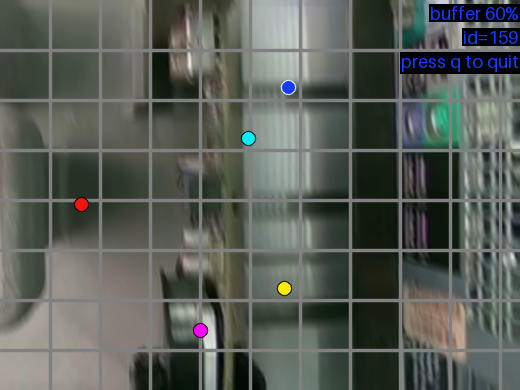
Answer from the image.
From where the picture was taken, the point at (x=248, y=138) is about 22.6 cm away.
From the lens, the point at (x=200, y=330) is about 13.6 cm away.
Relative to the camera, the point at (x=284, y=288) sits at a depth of 22.9 cm.
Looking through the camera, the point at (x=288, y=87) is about 22.7 cm away.
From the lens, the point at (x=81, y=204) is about 20.7 cm away.
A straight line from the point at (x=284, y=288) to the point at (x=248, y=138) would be 5.7 cm long.
